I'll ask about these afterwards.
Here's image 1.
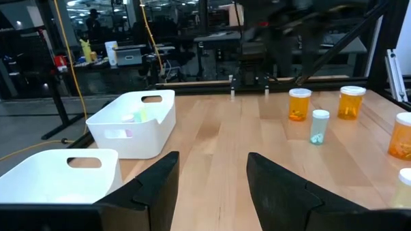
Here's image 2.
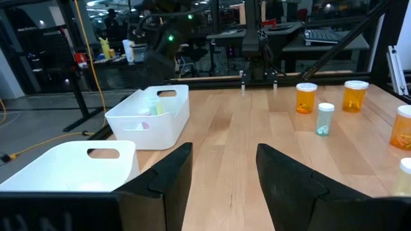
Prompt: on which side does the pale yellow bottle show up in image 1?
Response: right

